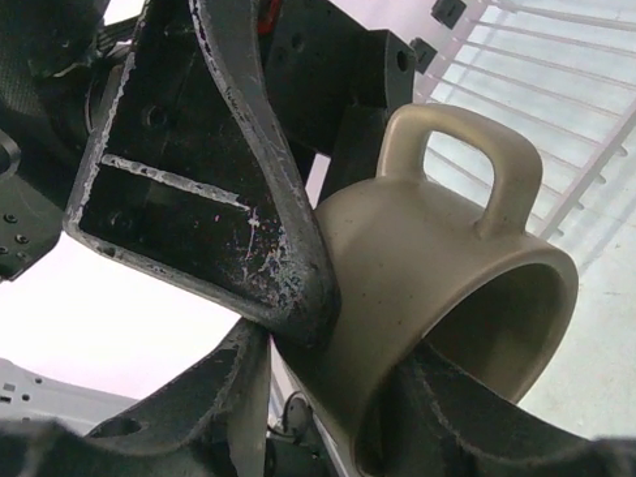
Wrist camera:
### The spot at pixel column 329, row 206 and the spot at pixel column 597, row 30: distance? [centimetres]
50.4 cm

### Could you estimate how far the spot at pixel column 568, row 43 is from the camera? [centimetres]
54.0 cm

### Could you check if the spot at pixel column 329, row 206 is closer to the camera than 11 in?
yes

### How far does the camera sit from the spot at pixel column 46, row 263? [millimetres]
730 mm

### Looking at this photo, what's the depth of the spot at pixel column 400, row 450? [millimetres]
86 mm

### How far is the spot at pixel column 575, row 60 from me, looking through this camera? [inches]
20.8 in

